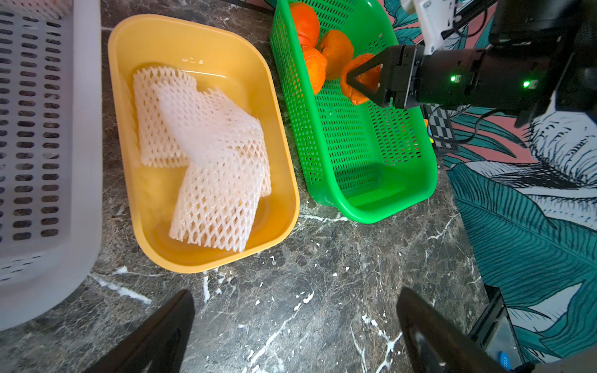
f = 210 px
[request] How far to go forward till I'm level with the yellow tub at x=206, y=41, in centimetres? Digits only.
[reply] 23.4
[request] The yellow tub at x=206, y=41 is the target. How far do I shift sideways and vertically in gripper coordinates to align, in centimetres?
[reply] left by 10.4, then up by 11.4
